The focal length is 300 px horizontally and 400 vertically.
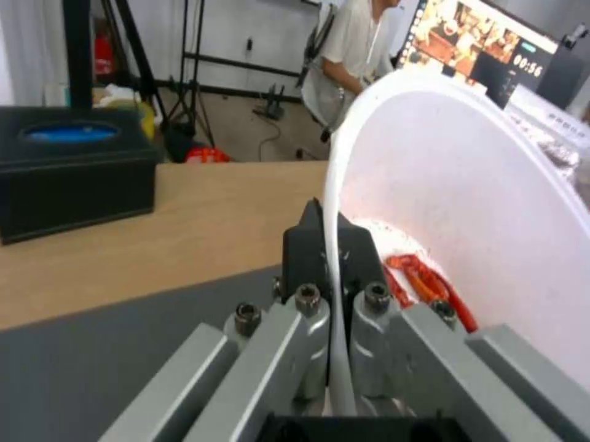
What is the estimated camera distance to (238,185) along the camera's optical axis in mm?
660

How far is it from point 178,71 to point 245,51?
0.645m

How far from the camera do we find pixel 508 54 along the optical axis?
1315 millimetres

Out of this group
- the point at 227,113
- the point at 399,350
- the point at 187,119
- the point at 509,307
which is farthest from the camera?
the point at 227,113

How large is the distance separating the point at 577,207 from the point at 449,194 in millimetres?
73

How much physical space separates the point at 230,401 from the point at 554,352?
0.733 feet

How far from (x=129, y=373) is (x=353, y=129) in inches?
13.61

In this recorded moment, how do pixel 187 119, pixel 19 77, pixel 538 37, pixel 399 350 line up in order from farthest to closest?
pixel 187 119 → pixel 538 37 → pixel 19 77 → pixel 399 350

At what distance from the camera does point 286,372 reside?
0.079 m

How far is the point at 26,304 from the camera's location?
363 mm

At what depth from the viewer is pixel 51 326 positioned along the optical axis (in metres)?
0.355

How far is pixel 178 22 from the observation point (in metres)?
2.495

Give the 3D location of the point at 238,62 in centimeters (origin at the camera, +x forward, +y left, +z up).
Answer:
(288.8, 53.4, 117.0)

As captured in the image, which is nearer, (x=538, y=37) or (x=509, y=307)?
(x=509, y=307)

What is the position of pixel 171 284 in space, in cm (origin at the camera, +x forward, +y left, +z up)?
(44.7, 18.4, -6.8)

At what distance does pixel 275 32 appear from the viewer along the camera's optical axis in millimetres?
2941

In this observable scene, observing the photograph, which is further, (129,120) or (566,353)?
(129,120)

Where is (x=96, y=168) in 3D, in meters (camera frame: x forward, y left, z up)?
(0.417, 0.277, 0.059)

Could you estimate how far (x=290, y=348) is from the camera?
8.0 cm

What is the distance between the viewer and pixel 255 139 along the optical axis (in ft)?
8.661

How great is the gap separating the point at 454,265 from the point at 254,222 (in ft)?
1.388

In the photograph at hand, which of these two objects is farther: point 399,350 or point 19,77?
point 19,77

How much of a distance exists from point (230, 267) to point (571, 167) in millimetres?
544
